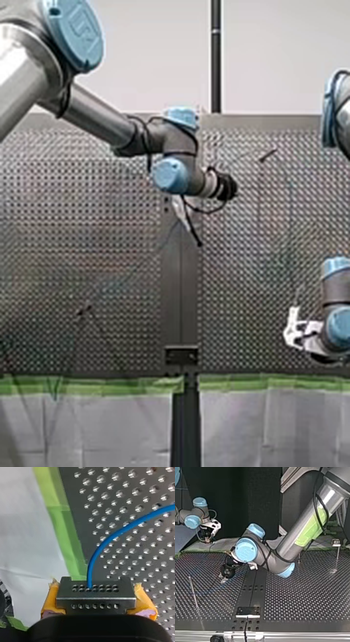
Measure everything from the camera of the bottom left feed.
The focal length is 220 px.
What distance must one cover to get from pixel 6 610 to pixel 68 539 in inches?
15.78

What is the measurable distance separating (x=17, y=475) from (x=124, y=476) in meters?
0.160

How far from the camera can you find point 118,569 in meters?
0.330

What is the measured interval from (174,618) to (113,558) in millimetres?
135

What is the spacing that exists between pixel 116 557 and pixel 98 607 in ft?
0.698

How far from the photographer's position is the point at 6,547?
1.523 ft

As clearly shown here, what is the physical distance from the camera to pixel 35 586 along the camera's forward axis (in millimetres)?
488

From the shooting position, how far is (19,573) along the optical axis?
0.501 metres

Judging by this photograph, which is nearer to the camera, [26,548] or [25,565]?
[26,548]

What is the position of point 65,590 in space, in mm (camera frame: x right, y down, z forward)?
(-12, 19, 117)

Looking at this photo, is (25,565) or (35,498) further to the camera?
(25,565)

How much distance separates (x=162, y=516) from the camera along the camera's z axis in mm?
254

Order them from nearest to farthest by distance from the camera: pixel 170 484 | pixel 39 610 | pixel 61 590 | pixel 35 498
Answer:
pixel 61 590 → pixel 170 484 → pixel 35 498 → pixel 39 610

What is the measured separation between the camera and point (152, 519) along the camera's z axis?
0.261m

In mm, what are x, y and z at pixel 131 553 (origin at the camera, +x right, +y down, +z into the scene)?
(61, -2, 303)

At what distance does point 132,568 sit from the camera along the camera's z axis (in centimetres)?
31.9

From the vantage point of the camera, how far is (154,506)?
25.2 centimetres

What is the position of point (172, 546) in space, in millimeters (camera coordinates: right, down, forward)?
(105, -9, 269)

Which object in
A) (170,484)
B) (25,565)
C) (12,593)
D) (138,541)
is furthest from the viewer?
(12,593)

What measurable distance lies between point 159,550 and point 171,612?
0.369ft

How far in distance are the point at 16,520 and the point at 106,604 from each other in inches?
12.46

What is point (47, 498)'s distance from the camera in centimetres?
31.6

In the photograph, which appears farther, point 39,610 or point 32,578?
point 39,610
